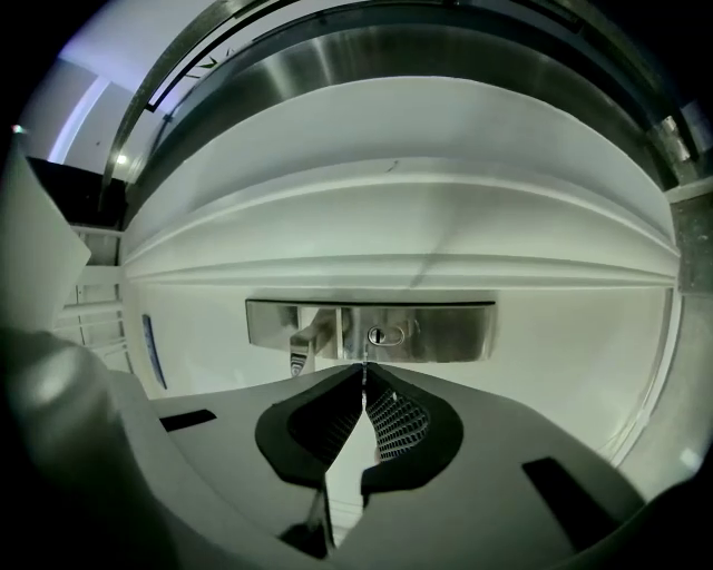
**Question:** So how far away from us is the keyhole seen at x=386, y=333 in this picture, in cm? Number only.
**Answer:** 18.1

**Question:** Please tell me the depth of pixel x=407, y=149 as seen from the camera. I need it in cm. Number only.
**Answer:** 14.7

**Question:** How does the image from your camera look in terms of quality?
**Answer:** It has strong fisheye distortion, with dark corners and a slightly greenish tint.

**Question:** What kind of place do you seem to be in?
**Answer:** Indoors, facing a white panel

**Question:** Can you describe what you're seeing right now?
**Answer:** My gripper, with black textured pads on its jaws, is in front of a white panel that has a shiny metal plate with a lock on it.

